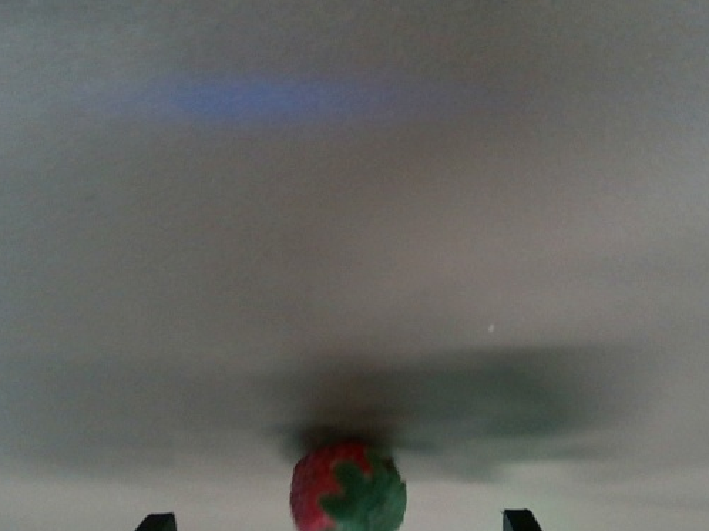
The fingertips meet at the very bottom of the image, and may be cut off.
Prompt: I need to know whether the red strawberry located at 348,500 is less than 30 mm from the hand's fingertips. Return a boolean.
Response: True

